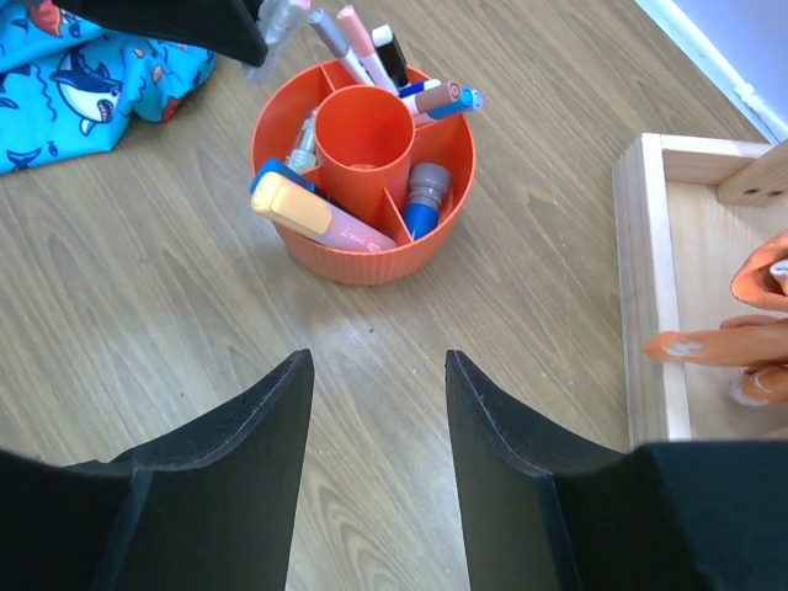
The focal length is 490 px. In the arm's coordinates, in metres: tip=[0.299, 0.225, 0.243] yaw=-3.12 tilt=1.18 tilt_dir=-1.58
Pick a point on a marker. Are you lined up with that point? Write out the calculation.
Marker: at (326, 30)
Going straight down, the gripper lands at: (367, 414)
Offset right in the image ≈ -0.030 m
Offset up in the image ≈ 0.229 m
Image right, in the arm's axes = (cos(yaw), sin(yaw)) = (cos(-3.12), sin(-3.12)) = (-1.000, -0.022)
Image up, in the arm's axes = (-sin(yaw), cos(yaw)) = (0.022, -1.000)
Move = offset right × image right + offset up × image up = -0.030 × (-1.000, -0.022) + 0.229 × (0.022, -1.000) = (0.035, -0.228) m
New position = tip + move = (0.299, 0.225) + (0.035, -0.228) = (0.334, -0.003) m
Length of the move = √(0.035² + (-0.228)²) = 0.231 m
Lined up (within 0.02 m)? 0.231 ≥ 0.02, so no
